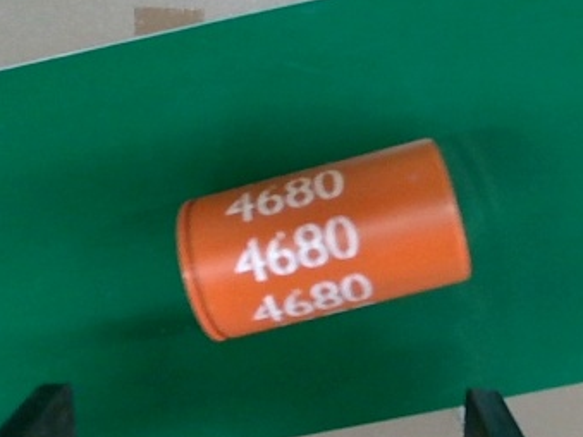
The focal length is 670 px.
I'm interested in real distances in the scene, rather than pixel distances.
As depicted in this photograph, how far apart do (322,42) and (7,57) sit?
0.505 feet

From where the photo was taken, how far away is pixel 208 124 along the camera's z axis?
0.706ft

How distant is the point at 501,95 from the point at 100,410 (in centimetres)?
17.5

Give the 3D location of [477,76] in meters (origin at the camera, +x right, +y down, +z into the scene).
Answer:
(0.059, -0.045, 0.208)

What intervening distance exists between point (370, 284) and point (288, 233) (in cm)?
2.7

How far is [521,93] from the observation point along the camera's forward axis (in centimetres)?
20.8

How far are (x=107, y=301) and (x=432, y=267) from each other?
11.4cm

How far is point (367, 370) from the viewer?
0.775 ft

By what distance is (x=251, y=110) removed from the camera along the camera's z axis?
0.214 m

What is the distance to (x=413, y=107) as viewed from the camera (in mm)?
211

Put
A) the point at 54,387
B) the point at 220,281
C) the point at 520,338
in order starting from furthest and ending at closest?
the point at 520,338
the point at 220,281
the point at 54,387

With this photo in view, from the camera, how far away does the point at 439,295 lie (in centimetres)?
22.8

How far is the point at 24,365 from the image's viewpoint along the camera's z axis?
0.240 metres

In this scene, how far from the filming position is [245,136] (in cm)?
21.6

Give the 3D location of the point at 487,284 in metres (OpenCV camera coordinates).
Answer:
(0.067, 0.022, 0.226)

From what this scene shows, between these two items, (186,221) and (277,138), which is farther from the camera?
(277,138)

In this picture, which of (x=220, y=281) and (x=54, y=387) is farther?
(x=220, y=281)

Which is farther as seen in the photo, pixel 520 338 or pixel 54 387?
pixel 520 338

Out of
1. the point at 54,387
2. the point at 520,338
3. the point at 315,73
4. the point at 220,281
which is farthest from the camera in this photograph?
the point at 520,338

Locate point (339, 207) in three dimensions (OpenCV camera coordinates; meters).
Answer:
(0.013, -0.003, 0.182)

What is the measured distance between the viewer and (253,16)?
0.674 ft

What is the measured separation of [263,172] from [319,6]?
2.22 inches
